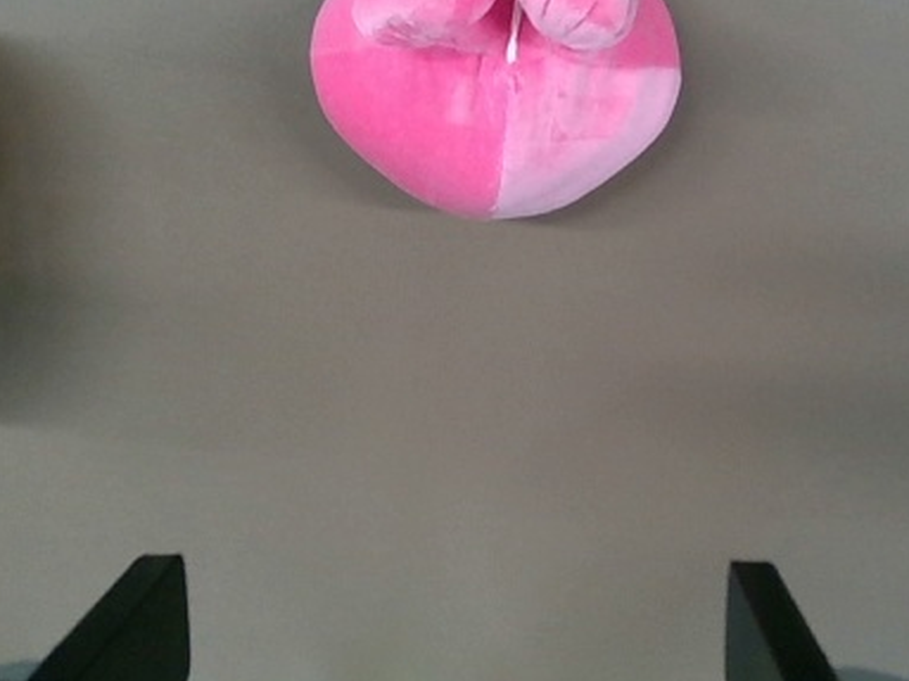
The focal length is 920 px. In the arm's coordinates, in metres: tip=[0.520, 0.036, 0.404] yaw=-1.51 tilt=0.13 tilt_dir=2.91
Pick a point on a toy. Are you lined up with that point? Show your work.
Toy: at (499, 58)
Going straight down, the gripper lands at: (523, 219)
Gap right in the image ~ -0.007 m
Gap up in the image ~ 0.083 m
Image right, in the arm's axes = (cos(yaw), sin(yaw)) = (cos(-1.51), sin(-1.51)) = (0.061, -0.998)
Image up, in the arm's axes = (-sin(yaw), cos(yaw)) = (0.998, 0.061)
Move = gap right * image right + gap up * image up = -0.007 * (0.061, -0.998) + 0.083 * (0.998, 0.061) = (0.082, 0.012) m
Goal = tip + move = (0.520, 0.036) + (0.082, 0.012) = (0.602, 0.048) m
Length of the move = sqrt(0.082**2 + 0.012**2) = 0.083 m
Lined up (within 0.02 m)? 0.083 >= 0.02, so no
